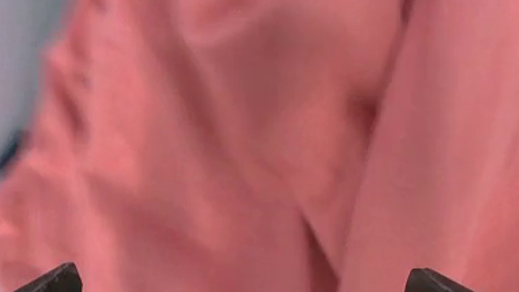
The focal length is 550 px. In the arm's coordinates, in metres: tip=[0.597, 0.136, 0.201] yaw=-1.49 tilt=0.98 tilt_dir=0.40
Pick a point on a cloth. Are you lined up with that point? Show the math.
Cloth: at (334, 80)
Going straight down, the gripper lands at: (324, 256)
Error right in the image: about 0.008 m
Error up in the image: about 0.066 m
Image right, in the arm's axes = (cos(yaw), sin(yaw)) = (cos(-1.49), sin(-1.49)) = (0.081, -0.997)
Image up, in the arm's axes = (-sin(yaw), cos(yaw)) = (0.997, 0.081)
Move = error right * image right + error up * image up = 0.008 * (0.081, -0.997) + 0.066 * (0.997, 0.081) = (0.066, -0.003) m
New position = tip + move = (0.597, 0.136) + (0.066, -0.003) = (0.663, 0.133) m
Length of the move = sqrt(0.066^2 + (-0.003)^2) = 0.066 m
Lined up (within 0.02 m)? 0.066 >= 0.02, so no
